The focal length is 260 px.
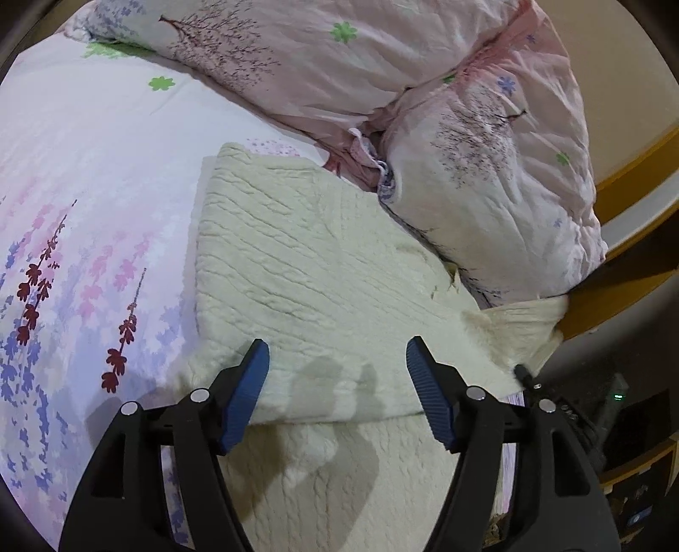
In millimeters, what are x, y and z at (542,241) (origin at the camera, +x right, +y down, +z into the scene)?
(310, -52, 309)

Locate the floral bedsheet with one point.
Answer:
(85, 191)

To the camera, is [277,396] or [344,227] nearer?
[277,396]

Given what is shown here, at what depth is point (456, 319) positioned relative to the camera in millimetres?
295

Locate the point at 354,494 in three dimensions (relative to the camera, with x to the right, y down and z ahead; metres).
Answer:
(0.009, 0.125, 0.112)

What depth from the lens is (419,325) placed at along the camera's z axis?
0.226m

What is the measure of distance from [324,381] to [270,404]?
0.038m

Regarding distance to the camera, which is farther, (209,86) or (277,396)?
(209,86)

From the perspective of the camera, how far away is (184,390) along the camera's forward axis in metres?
0.092

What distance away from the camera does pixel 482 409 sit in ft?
0.211

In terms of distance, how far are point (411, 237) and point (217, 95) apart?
27.5 centimetres

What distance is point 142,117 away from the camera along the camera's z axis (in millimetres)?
119

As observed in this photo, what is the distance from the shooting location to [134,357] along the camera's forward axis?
0.082m

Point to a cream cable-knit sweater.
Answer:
(305, 263)

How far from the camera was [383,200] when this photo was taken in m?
0.306

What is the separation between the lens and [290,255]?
158 millimetres

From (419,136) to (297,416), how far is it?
0.940 ft

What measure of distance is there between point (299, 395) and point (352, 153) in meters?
0.254

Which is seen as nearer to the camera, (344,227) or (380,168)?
(344,227)
